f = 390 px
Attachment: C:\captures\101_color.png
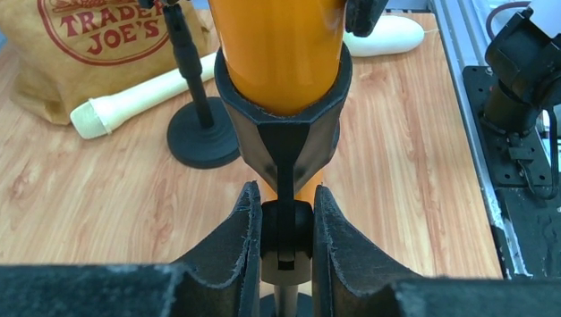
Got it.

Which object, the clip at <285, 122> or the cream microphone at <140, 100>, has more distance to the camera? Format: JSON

{"answer": "cream microphone"}

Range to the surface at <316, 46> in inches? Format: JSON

{"answer_in": 3.7}

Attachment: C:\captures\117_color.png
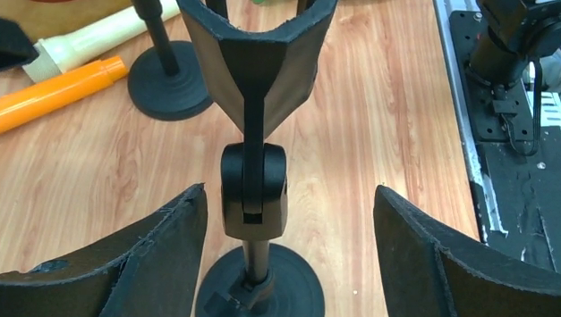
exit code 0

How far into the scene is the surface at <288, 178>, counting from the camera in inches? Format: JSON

{"answer_in": 16.2}

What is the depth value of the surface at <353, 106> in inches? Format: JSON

{"answer_in": 17.7}

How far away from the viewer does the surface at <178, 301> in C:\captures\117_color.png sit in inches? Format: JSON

{"answer_in": 4.4}

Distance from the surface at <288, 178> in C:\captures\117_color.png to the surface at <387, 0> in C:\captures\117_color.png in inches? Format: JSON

{"answer_in": 12.0}

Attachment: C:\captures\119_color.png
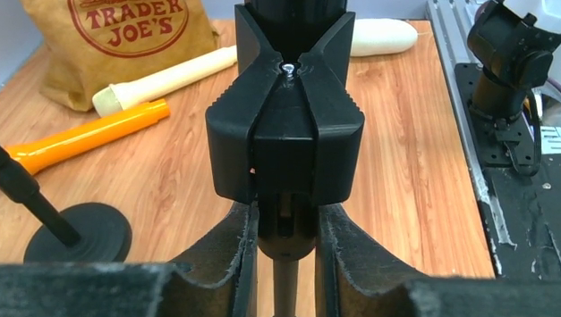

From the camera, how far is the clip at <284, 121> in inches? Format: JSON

{"answer_in": 3.7}

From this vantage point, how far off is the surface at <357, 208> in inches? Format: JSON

{"answer_in": 17.3}

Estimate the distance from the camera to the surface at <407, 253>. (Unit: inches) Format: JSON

{"answer_in": 15.8}

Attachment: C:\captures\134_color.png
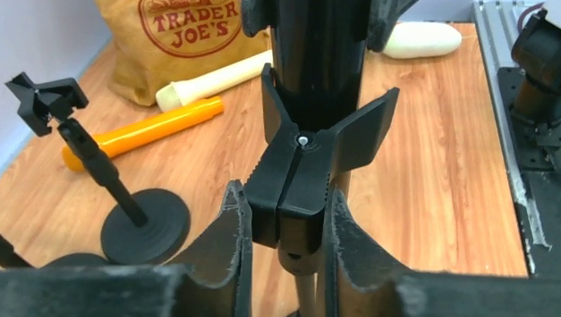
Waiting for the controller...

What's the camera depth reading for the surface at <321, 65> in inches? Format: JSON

{"answer_in": 5.2}

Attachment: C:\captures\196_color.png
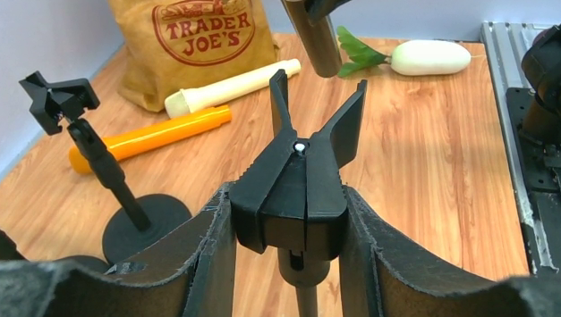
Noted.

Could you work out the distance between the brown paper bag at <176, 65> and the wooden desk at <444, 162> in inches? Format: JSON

{"answer_in": 16.3}

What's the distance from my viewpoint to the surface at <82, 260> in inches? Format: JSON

{"answer_in": 18.0}

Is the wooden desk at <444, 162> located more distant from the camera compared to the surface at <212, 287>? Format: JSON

{"answer": true}

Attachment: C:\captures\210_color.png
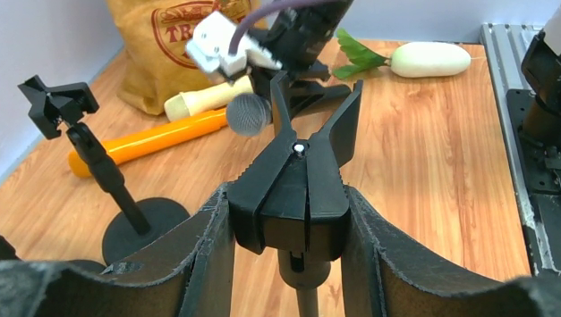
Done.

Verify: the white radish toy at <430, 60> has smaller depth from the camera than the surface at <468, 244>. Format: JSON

{"answer": false}

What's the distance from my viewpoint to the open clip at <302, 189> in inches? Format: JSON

{"answer_in": 5.1}

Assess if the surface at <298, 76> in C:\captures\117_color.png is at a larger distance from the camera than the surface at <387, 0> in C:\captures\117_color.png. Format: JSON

{"answer": false}

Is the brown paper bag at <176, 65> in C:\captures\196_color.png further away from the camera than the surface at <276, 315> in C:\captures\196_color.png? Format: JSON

{"answer": true}

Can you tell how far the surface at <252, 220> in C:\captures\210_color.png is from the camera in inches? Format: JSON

{"answer_in": 4.8}

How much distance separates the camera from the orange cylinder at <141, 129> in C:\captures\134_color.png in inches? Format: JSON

{"answer_in": 22.2}

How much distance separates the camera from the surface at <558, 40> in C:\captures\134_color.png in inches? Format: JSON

{"answer_in": 16.3}

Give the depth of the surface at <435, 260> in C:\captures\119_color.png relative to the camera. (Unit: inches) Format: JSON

{"answer_in": 15.5}

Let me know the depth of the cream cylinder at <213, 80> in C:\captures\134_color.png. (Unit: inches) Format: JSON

{"answer_in": 24.1}

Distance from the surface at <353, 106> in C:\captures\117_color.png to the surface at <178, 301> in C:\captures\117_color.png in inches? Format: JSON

{"answer_in": 14.7}

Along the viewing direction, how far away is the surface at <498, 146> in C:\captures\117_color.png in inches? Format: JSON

{"answer_in": 16.7}

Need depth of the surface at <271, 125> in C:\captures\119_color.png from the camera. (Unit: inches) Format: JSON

{"answer_in": 3.6}

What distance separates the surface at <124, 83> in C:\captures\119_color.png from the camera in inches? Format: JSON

{"answer_in": 21.7}

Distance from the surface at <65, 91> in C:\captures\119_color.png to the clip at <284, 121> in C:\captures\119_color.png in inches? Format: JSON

{"answer_in": 23.3}

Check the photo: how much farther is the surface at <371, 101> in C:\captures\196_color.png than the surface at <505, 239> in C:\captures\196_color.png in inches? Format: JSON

{"answer_in": 7.1}

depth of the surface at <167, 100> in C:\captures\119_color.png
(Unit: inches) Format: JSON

{"answer_in": 23.1}

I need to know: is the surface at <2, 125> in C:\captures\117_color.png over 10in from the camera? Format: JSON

{"answer": true}

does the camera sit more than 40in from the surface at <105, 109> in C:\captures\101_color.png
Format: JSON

{"answer": false}

